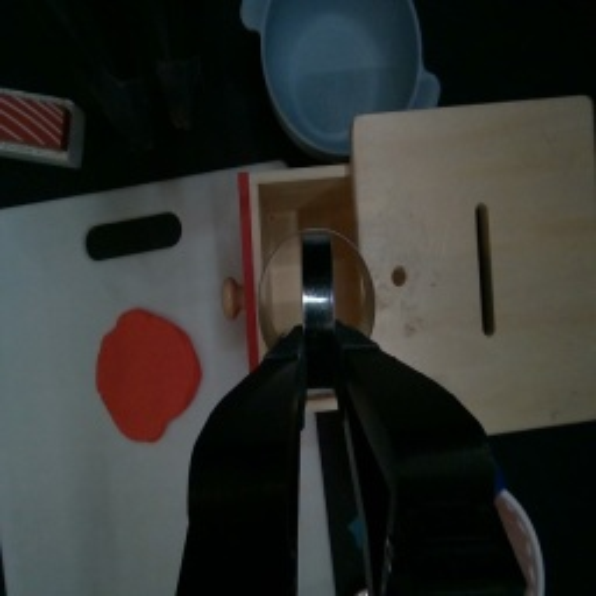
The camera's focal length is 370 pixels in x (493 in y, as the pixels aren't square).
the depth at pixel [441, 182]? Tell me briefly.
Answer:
The z-distance from the camera to pixel [441, 182] is 23.0cm.
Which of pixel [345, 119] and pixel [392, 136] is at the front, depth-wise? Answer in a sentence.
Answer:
Measured from the camera, the closer of pixel [345, 119] and pixel [392, 136] is pixel [392, 136].
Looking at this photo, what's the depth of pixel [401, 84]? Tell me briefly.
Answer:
Pixel [401, 84] sits 32.1cm from the camera.
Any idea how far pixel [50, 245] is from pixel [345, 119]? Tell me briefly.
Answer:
The Euclidean distance from pixel [50, 245] to pixel [345, 119] measures 28.2cm.
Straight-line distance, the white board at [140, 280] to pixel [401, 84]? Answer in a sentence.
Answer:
A string stretched from the white board at [140, 280] to pixel [401, 84] would measure 26.7cm.
